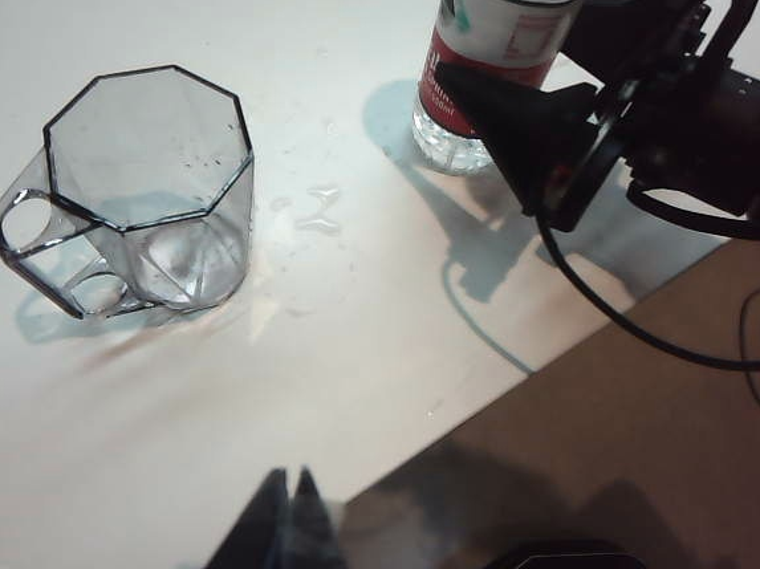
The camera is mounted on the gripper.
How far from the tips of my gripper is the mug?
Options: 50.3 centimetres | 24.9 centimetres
24.9 centimetres
